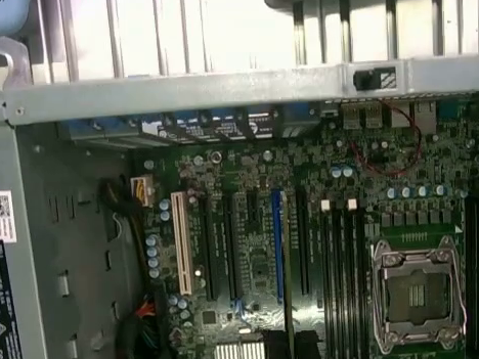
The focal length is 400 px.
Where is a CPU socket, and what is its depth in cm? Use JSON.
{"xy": [417, 293], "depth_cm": 35.2}
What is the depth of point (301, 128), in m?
0.260
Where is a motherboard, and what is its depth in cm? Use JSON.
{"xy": [358, 226], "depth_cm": 34.5}
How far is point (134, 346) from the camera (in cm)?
29.4
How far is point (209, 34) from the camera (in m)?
0.345
